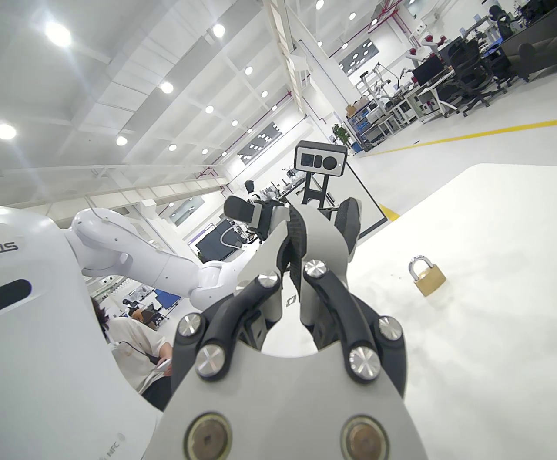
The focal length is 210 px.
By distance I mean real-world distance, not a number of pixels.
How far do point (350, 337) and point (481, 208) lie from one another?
19.87 inches

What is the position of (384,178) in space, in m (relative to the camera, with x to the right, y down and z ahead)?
(1.809, -0.716, 3.522)

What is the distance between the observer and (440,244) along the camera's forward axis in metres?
0.396

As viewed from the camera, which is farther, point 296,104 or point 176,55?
point 296,104

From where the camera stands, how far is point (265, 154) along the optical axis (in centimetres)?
601.0

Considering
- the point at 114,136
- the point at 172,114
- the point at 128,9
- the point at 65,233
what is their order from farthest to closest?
1. the point at 172,114
2. the point at 114,136
3. the point at 128,9
4. the point at 65,233

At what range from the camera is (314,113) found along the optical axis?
19.991 feet

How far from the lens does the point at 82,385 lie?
0.241m

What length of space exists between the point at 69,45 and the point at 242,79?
10.388 ft

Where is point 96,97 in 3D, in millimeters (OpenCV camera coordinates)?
(-2656, -1788, 2803)

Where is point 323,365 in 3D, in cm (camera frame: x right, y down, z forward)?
(1.3, 4.1, 5.8)

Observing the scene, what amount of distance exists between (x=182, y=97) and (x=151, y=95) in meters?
0.592

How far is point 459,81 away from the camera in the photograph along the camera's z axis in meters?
3.056

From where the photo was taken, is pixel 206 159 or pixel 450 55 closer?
pixel 450 55

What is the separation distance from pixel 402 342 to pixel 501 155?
258.9 centimetres

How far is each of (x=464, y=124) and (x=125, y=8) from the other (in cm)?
485.4

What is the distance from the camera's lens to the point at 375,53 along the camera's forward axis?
18.588 feet

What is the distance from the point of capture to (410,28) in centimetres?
518.6

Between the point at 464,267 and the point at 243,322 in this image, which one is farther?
the point at 464,267

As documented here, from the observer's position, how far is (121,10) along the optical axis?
7.242 ft

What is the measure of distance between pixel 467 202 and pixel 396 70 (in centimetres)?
700.6

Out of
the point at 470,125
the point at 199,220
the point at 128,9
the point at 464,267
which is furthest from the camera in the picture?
the point at 199,220

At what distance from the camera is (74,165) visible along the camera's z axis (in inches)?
136.07
